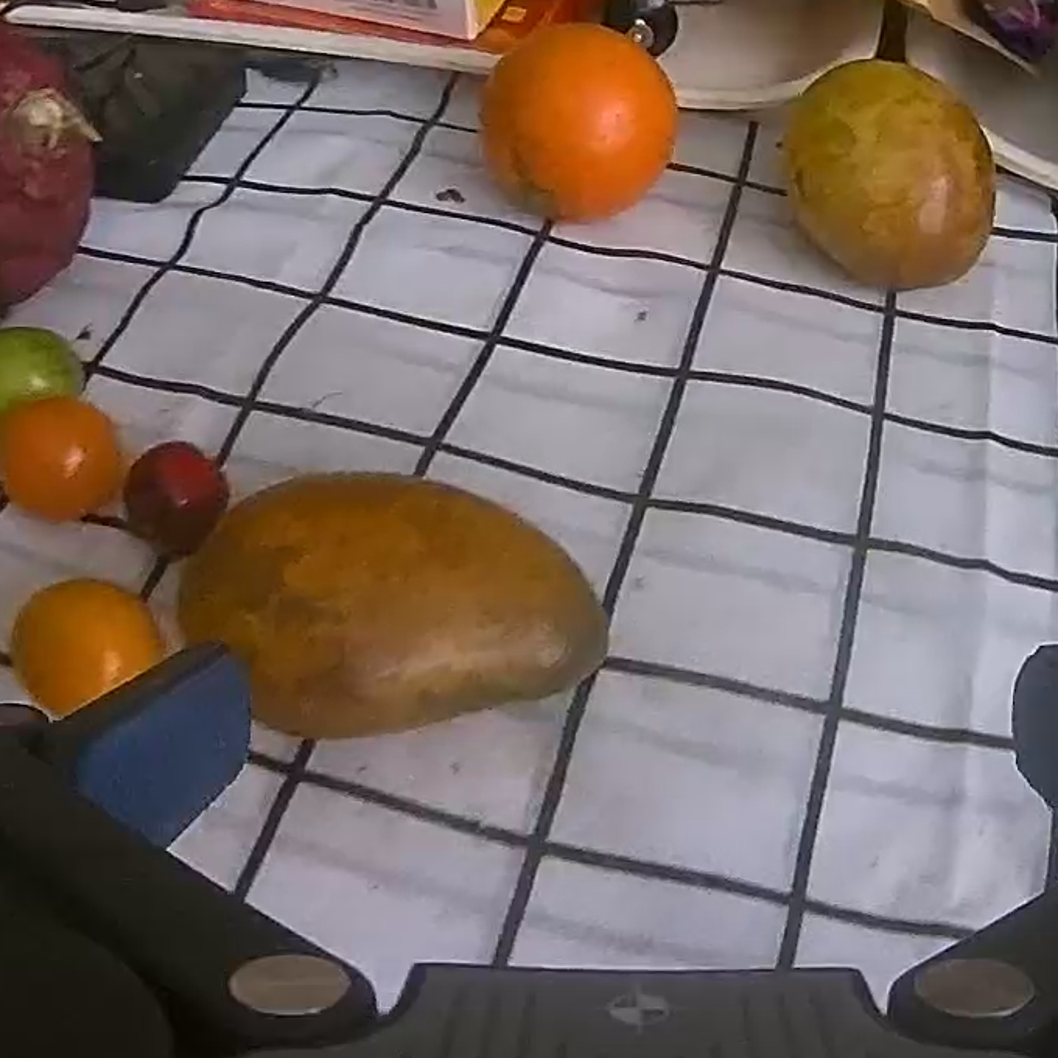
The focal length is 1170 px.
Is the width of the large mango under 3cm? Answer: no
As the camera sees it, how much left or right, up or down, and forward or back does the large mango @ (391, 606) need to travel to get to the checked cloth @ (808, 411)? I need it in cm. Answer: right by 8.1cm, up by 3.0cm and forward by 7.7cm
